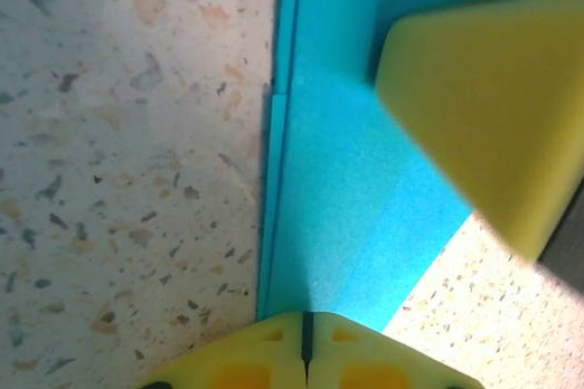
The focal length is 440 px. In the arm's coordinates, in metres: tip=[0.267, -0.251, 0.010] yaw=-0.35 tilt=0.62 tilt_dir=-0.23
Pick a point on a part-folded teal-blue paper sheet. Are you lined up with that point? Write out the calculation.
Part-folded teal-blue paper sheet: at (363, 212)
Spot straight below the gripper: (301, 328)
Offset right in the image: about 0.014 m
Offset up in the image: about 0.024 m
Image right, in the arm's axes = (cos(yaw), sin(yaw)) = (cos(-0.35), sin(-0.35)) = (0.939, -0.343)
Image up, in the arm's axes = (-sin(yaw), cos(yaw)) = (0.343, 0.939)
Move = offset right * image right + offset up * image up = 0.014 * (0.939, -0.343) + 0.024 * (0.343, 0.939) = (0.021, 0.018) m
Goal = tip + move = (0.267, -0.251) + (0.021, 0.018) = (0.288, -0.233) m
Distance to move = sqrt(0.021^2 + 0.018^2) = 0.028 m
Lined up (within 0.02 m)? 0.028 >= 0.02, so no
